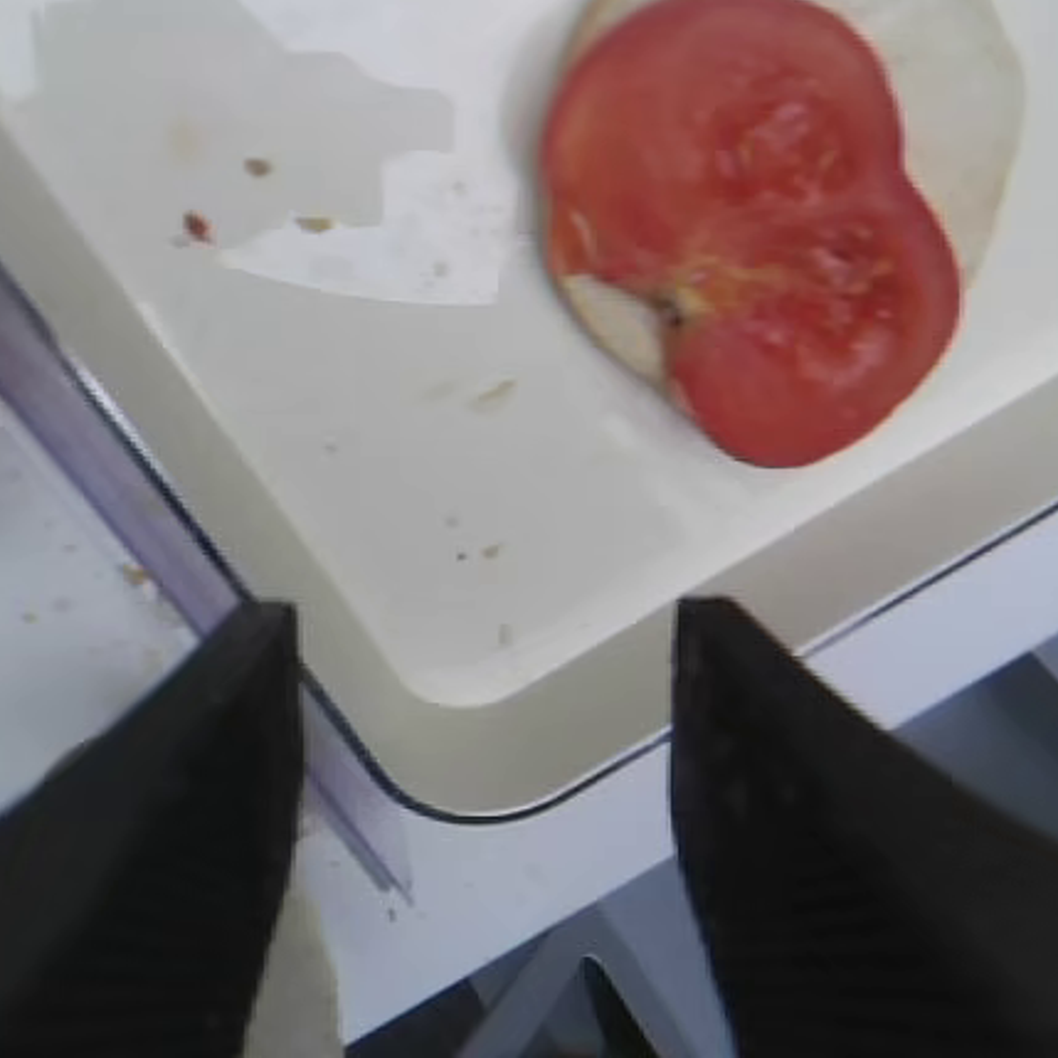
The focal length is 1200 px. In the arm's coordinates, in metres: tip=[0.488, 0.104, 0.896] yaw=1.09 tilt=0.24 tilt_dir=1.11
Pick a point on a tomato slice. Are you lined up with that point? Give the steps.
Tomato slice: at (728, 183)
Going straight down, the gripper lands at: (332, 344)
Error right in the picture ~ 0.065 m
Error up in the picture ~ 0.031 m
Picture right, in the arm's axes = (cos(yaw), sin(yaw)) = (cos(1.09), sin(1.09)) = (0.462, 0.887)
Picture up, in the arm's axes = (-sin(yaw), cos(yaw)) = (-0.887, 0.462)
Move = error right * picture right + error up * picture up = 0.065 * (0.462, 0.887) + 0.031 * (-0.887, 0.462) = (0.003, 0.072) m
Target = tip + move = (0.488, 0.104) + (0.003, 0.072) = (0.491, 0.176) m
Length of the move = sqrt(0.003**2 + 0.072**2) = 0.072 m
Lined up (within 0.02 m)? 0.072 >= 0.02, so no
